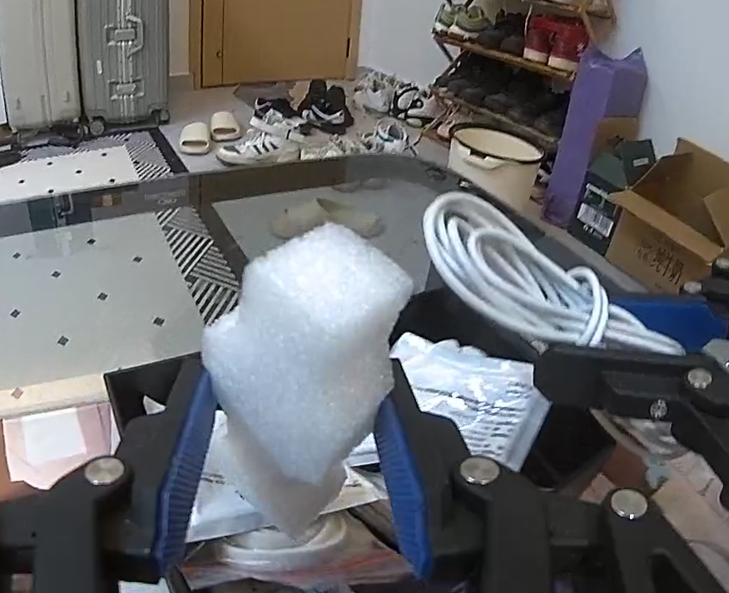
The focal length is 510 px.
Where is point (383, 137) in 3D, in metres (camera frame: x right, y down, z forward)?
(0.067, -0.503, 1.580)

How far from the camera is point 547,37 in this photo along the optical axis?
1397 mm

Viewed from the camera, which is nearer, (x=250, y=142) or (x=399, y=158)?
(x=399, y=158)

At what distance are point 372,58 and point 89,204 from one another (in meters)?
2.418

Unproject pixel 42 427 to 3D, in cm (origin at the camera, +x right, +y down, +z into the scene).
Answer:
(-16.7, 7.5, 22.6)

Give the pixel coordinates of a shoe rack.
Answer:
(523,5)

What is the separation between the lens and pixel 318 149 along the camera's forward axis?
158.2cm

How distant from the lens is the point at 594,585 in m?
0.067

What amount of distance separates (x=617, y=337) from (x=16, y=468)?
265 mm

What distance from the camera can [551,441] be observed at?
21.1 cm

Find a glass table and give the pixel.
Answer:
[7,288]

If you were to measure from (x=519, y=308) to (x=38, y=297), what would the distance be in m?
0.333

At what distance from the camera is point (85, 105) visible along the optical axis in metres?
1.602

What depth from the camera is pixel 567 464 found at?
0.198 meters

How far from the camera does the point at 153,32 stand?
1558 mm

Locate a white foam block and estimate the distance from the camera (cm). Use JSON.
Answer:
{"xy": [310, 346], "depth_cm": 8.9}

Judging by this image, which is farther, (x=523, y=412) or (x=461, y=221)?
(x=523, y=412)

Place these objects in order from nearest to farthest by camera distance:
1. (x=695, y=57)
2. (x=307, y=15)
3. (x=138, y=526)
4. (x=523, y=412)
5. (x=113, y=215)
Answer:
(x=138, y=526), (x=523, y=412), (x=113, y=215), (x=695, y=57), (x=307, y=15)

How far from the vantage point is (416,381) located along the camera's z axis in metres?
0.223

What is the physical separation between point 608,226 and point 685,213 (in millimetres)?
244
